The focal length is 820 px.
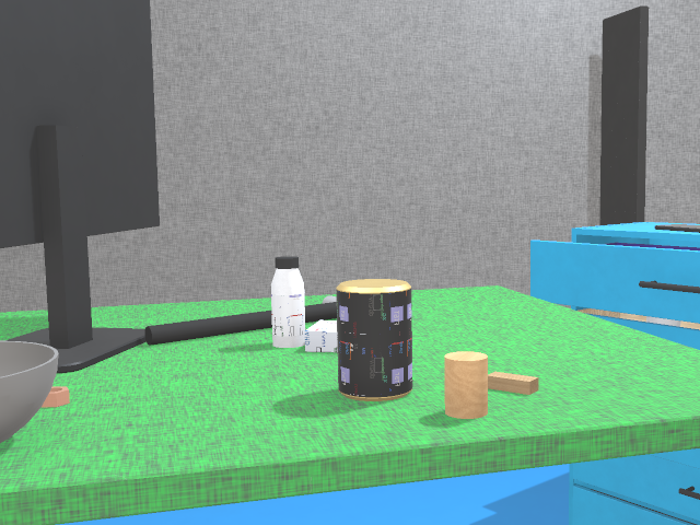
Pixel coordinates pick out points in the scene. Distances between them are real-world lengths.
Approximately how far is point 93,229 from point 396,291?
524mm

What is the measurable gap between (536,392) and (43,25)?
722 millimetres

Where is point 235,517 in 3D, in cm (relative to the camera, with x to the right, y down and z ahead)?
(-27.9, 62.4, 201.0)

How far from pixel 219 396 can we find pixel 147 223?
0.52 meters

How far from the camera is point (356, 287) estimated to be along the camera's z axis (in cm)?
77.7

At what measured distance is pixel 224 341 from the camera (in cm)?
108.5

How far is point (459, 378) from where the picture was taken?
28.20 inches

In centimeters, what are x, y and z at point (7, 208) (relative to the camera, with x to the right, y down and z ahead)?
(-38.7, -6.1, 94.1)

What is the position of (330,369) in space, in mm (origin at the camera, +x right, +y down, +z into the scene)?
(-21, 120, 918)

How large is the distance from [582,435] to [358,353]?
219 millimetres

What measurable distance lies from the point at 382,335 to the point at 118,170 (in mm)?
581

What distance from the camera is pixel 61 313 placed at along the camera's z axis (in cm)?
101.1

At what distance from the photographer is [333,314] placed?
1.22 metres

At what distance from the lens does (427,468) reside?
0.65m

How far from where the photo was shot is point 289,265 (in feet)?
3.38

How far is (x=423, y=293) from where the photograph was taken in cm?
147.8

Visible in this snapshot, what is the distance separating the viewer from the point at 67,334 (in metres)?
1.01

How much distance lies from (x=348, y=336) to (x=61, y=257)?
41.7cm
